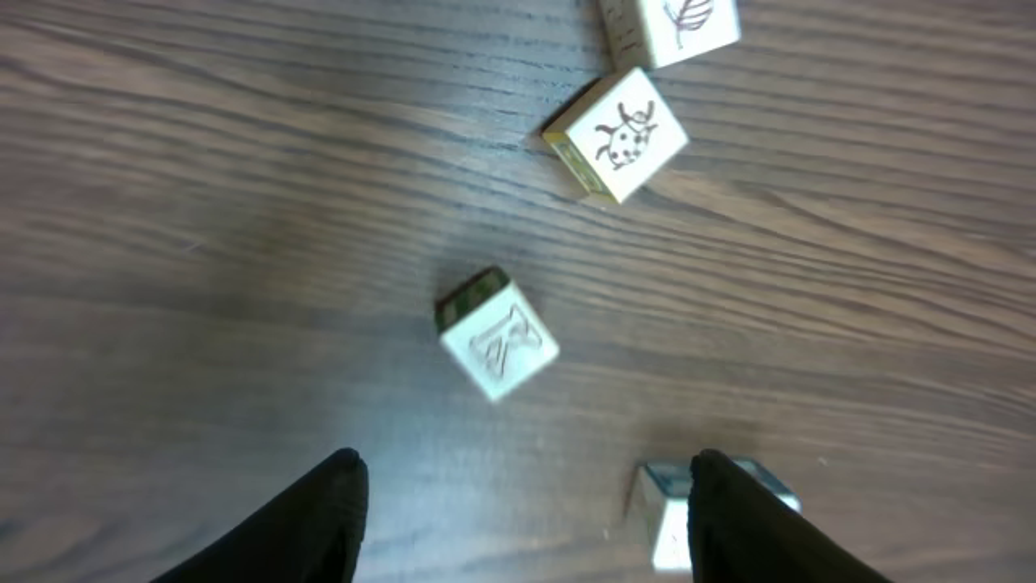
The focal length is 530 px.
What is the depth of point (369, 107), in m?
0.175
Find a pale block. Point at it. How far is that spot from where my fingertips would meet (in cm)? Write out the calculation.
Where the fingertips would meet: at (514, 478), depth ≈ 9.5 cm
Pale block: at (664, 31), depth ≈ 15.8 cm
Ahead = object depth − fingertip depth = 15.8 − 9.5 = 6.3 cm
Right of the fingertips ≈ 4.5 cm
Down from the fingertips ≈ -11.3 cm
Distance = √(ahead² + right² + down²) = √(6.3² + 4.5² + (-11.3)²) = 13.7 cm
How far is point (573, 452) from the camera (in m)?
0.223
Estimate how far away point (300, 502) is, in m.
0.073
